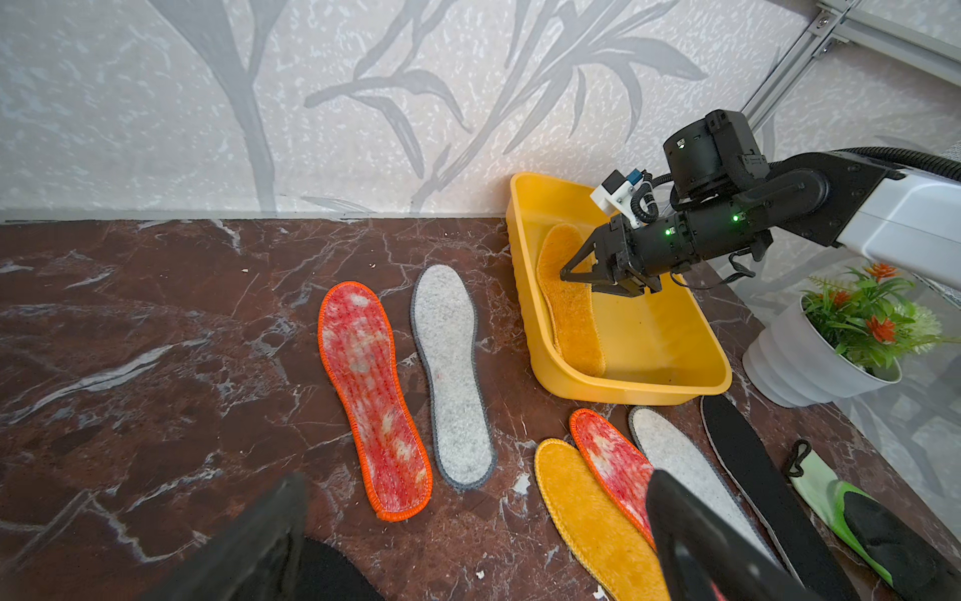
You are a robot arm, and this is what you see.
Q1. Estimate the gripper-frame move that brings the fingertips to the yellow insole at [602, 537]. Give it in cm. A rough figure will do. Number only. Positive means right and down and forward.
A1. [11, 23, 12]

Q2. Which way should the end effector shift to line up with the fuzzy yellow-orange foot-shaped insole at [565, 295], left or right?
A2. right

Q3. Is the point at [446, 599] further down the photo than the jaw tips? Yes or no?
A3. yes

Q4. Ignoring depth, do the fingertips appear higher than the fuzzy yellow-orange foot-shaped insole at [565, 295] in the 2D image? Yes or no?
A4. no

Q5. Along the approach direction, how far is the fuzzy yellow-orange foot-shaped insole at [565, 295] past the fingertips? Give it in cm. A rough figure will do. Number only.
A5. 36

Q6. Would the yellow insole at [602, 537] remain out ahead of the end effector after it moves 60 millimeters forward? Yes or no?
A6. yes

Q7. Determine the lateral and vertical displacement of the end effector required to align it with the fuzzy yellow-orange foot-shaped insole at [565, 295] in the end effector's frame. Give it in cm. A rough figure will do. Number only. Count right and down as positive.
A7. [12, 12]

